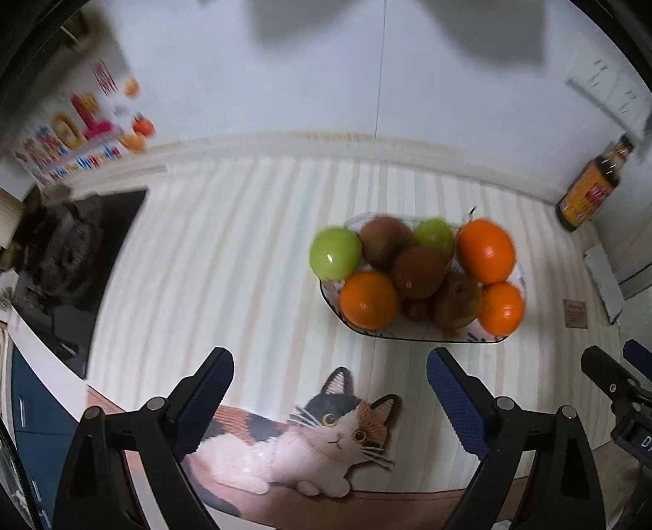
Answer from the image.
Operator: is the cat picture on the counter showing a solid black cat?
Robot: no, the cat is mostly white with orange and dark patches.
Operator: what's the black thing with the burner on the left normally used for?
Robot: cooking food
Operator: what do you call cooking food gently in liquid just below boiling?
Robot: simmering
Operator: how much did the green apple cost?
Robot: there's no way to tell its price from the photo.
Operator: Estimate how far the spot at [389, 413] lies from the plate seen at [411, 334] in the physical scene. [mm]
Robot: 94 mm
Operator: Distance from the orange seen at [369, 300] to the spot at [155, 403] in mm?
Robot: 206 mm
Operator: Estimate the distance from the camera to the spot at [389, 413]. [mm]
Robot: 246 mm
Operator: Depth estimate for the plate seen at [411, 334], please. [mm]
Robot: 272 mm
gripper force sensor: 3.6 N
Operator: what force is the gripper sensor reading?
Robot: 3.6 N
